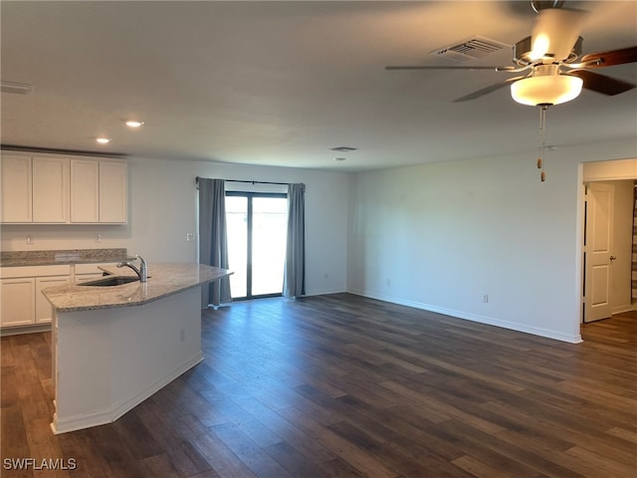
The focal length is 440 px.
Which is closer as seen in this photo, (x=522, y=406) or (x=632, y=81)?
(x=632, y=81)

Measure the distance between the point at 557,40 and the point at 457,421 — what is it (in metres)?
2.63

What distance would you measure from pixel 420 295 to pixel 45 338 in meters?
5.52

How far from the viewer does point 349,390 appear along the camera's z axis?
384 centimetres

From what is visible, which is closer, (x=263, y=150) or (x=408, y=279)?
(x=263, y=150)

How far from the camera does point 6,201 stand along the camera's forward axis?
5512 millimetres

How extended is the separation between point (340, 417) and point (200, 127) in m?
3.02

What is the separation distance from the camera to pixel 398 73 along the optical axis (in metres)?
2.71

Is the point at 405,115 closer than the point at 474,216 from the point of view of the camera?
Yes

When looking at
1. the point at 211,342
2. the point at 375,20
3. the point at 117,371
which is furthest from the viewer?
the point at 211,342

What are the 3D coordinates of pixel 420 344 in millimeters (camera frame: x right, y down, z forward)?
(1234, 1270, 5289)

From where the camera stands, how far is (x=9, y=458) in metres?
2.69

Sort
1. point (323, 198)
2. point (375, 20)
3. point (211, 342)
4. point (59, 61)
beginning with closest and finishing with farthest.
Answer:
point (375, 20) → point (59, 61) → point (211, 342) → point (323, 198)

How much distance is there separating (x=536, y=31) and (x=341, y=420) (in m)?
2.76

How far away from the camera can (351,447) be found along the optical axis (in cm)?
288

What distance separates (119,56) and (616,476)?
3.78 m

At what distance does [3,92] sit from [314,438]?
331cm

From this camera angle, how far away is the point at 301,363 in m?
4.54

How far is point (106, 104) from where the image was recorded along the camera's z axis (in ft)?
11.5

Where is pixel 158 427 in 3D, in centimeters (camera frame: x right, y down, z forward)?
(-114, 134, 312)

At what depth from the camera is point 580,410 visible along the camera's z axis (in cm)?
347

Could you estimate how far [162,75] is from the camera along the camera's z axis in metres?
2.79

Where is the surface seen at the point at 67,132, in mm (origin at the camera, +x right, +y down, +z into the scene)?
(-2710, -1143, 4715)
